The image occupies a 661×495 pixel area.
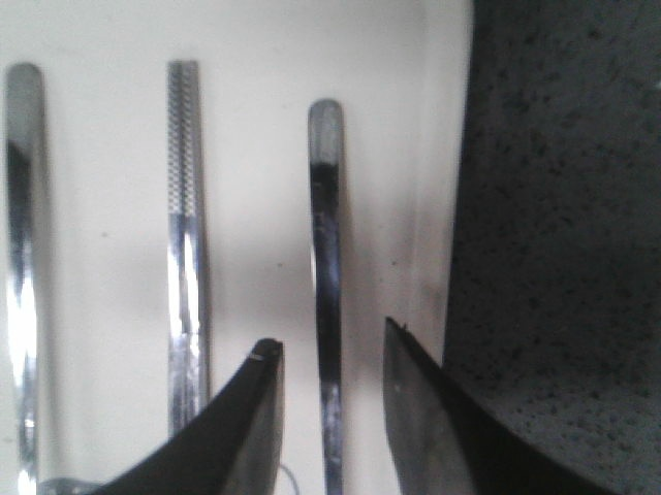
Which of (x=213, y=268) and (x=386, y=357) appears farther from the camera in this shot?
(x=213, y=268)

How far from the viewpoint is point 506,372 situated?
0.150 meters

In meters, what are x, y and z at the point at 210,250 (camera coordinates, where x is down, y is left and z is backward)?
(0.004, 0.034, -0.150)

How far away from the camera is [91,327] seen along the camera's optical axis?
0.157 meters

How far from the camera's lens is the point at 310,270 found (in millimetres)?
148

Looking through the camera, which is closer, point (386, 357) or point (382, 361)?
point (386, 357)

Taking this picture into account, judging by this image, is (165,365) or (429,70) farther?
(165,365)

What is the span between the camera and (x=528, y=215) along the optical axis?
0.463 ft

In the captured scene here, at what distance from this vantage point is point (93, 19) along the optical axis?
5.45 inches

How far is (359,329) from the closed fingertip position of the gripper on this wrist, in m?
0.034

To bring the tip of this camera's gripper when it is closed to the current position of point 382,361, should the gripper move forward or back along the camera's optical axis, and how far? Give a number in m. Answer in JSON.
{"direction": "forward", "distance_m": 0.035}

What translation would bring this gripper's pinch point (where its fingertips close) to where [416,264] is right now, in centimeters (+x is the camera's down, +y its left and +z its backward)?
(-2.4, -2.2, -2.7)

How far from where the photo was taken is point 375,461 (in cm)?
15.7

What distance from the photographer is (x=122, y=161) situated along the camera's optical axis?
0.479 ft

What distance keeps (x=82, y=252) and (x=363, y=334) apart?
8.7 cm

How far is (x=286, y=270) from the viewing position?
0.487 ft

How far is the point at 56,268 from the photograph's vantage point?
0.154m

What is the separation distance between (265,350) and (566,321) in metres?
0.090

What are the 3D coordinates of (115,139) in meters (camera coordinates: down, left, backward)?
(-0.027, 0.060, -0.145)

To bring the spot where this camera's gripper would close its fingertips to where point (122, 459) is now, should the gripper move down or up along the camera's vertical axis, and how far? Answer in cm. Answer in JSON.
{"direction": "down", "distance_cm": 4.0}

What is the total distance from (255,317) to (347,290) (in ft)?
0.095

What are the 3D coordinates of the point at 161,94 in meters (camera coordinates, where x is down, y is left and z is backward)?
(-0.039, 0.046, -0.141)

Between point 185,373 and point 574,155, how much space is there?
0.129 meters

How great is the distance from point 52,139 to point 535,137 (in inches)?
5.31
